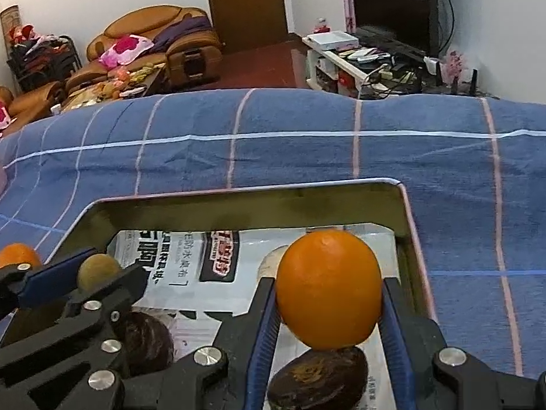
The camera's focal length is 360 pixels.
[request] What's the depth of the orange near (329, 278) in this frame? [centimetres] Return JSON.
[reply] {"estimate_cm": 10.3}
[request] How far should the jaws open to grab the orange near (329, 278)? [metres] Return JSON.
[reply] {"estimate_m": 0.032}
